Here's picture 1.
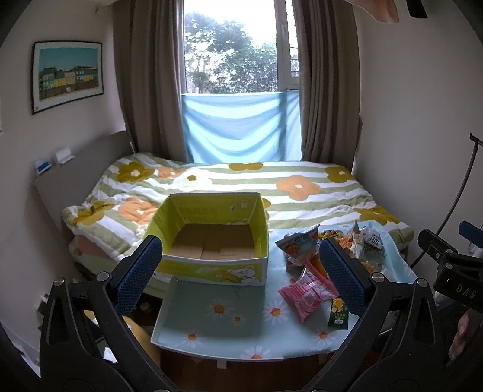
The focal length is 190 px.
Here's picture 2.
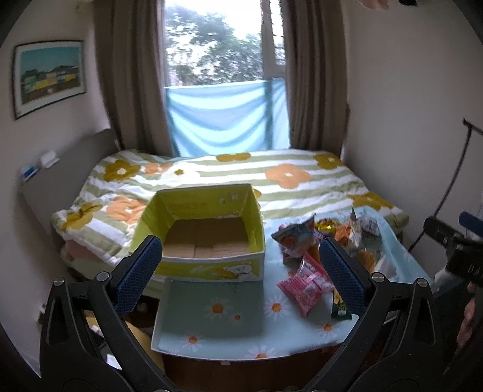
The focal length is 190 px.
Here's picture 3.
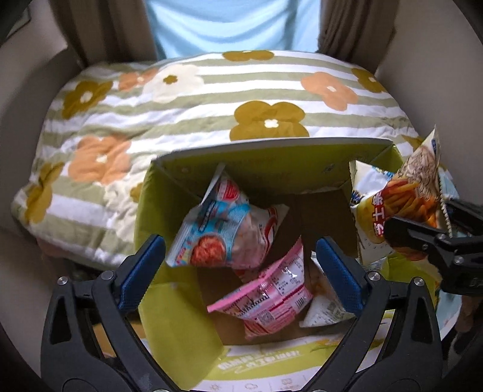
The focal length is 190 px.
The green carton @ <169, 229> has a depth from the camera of 18.7 cm.
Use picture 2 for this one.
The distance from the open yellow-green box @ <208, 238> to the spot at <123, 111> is 147.7 cm.
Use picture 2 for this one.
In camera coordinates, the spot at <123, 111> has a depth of 130.8 cm.
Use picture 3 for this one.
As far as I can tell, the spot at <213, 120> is 62.2 cm from the camera.
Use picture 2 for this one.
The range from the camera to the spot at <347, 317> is 27.7 cm.
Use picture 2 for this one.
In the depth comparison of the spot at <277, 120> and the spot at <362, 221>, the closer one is the spot at <362, 221>.
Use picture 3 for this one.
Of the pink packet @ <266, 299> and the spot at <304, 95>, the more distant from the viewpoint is the spot at <304, 95>.
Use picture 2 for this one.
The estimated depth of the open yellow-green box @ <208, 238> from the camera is 51.2 cm.
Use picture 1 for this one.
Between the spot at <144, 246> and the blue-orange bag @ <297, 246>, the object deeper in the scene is the blue-orange bag @ <297, 246>.
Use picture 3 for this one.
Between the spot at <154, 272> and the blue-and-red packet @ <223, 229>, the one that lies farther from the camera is the blue-and-red packet @ <223, 229>.
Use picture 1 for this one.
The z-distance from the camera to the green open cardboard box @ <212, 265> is 34.9 cm.
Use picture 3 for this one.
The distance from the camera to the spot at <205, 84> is 70.2 cm.
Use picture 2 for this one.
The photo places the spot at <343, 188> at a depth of 99.8 cm.
